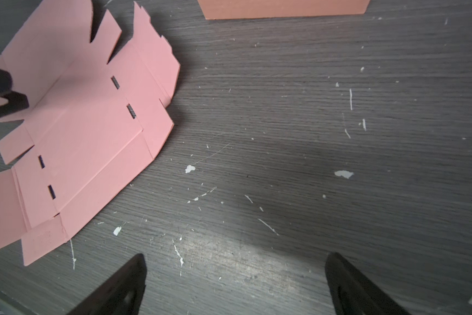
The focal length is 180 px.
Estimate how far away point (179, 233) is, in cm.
17.9
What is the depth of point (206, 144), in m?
0.181
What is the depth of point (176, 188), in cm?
18.5
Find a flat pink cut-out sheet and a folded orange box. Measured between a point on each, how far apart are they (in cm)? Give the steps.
Flat pink cut-out sheet: pixel (85, 139), depth ~ 22.7 cm
Folded orange box: pixel (282, 3), depth ~ 15.9 cm
Gap across the image ~ 24.8 cm
Depth gap = 22.7 - 15.9 = 6.8 cm
Distance = sqrt(gap across the image**2 + depth gap**2) = sqrt(24.8**2 + 6.8**2) = 25.7 cm
